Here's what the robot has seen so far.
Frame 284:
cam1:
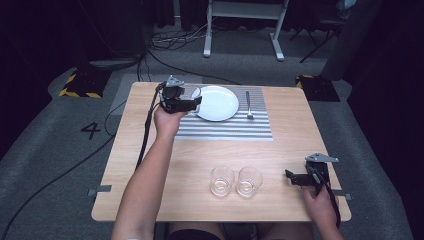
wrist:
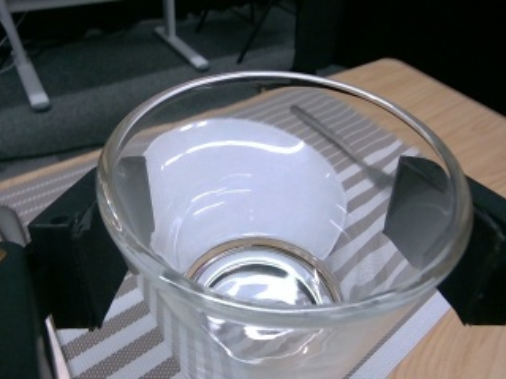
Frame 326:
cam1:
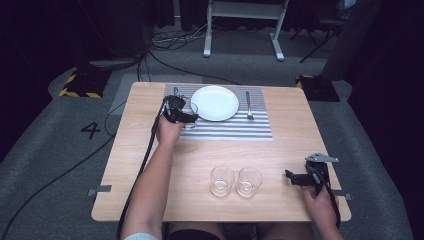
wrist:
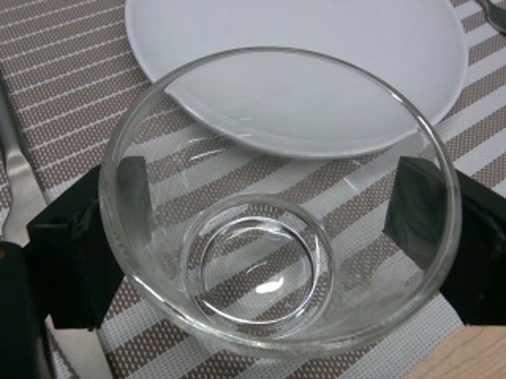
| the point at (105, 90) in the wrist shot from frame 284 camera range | 1.60 m. |
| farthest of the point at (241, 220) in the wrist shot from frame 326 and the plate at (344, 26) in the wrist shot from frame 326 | The plate at (344, 26) in the wrist shot from frame 326. |
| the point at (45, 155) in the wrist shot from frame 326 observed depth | 0.17 m. |
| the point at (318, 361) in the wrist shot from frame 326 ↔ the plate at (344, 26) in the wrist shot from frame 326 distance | 0.20 m. |
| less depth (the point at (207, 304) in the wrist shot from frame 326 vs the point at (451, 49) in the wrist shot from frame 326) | The point at (207, 304) in the wrist shot from frame 326. |
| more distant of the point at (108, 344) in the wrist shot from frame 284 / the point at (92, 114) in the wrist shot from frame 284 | The point at (92, 114) in the wrist shot from frame 284. |
